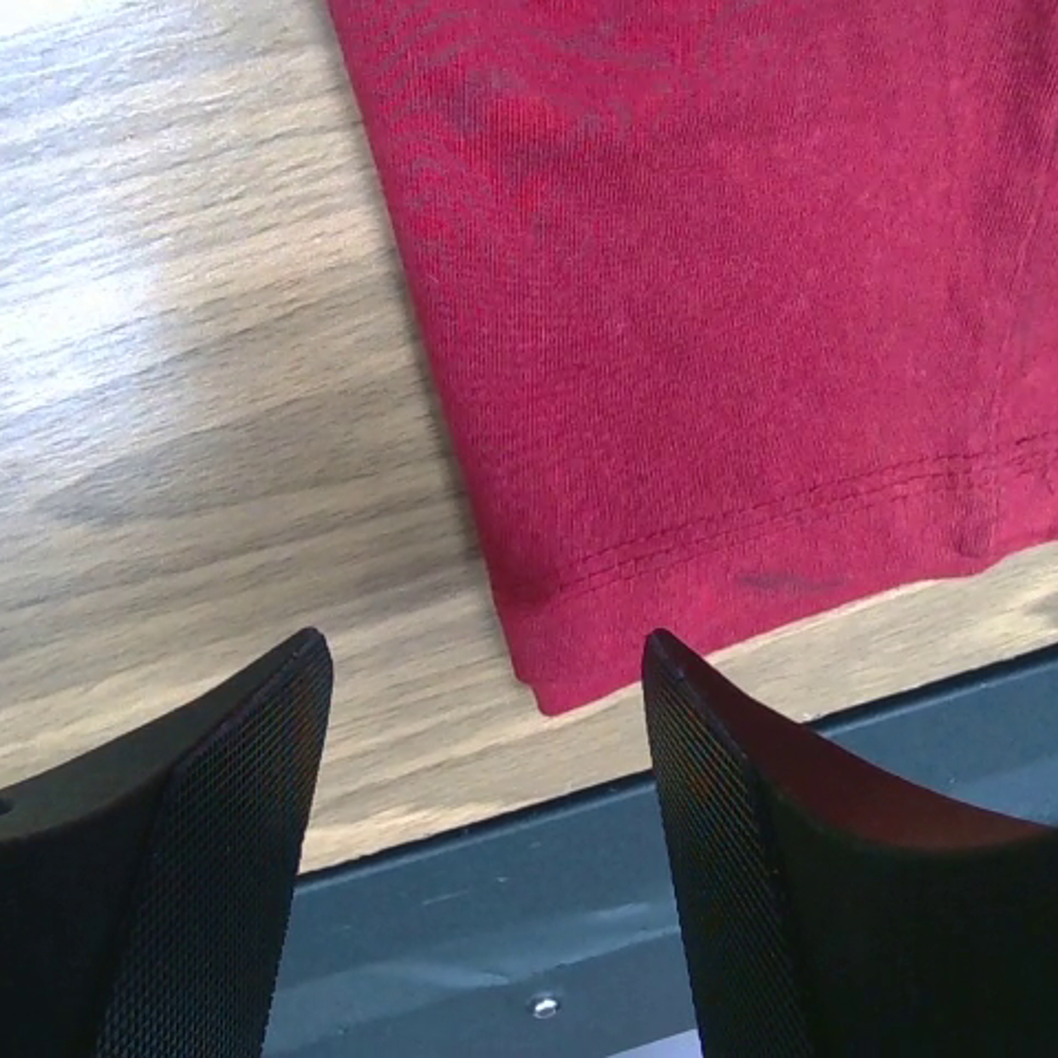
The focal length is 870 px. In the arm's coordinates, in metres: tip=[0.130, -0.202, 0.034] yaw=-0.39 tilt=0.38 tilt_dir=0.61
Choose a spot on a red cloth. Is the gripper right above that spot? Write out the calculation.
Red cloth: pixel (816, 298)
Spot straight below the gripper: (457, 568)
Offset right in the picture ~ 0.064 m
Offset up in the picture ~ 0.051 m
Picture right, in the arm's axes = (cos(yaw), sin(yaw)) = (cos(-0.39), sin(-0.39)) = (0.925, -0.380)
Picture up, in the arm's axes = (-sin(yaw), cos(yaw)) = (0.380, 0.925)
Move = offset right * picture right + offset up * picture up = 0.064 * (0.925, -0.380) + 0.051 * (0.380, 0.925) = (0.079, 0.023) m
Target = tip + move = (0.130, -0.202) + (0.079, 0.023) = (0.209, -0.179) m
Length of the move = sqrt(0.079**2 + 0.023**2) = 0.082 m
Lined up (within 0.02 m)? 0.082 >= 0.02, so no
